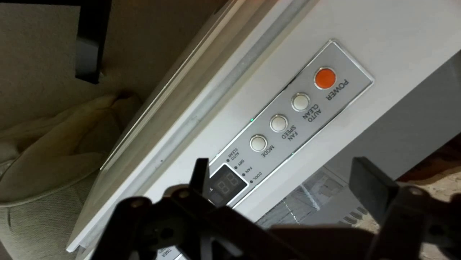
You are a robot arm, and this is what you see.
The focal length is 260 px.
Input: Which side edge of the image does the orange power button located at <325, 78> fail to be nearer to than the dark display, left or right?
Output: left
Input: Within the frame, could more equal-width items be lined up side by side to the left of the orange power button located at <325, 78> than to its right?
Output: yes
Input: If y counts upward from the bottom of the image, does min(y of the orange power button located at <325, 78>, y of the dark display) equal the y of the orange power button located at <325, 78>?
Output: no
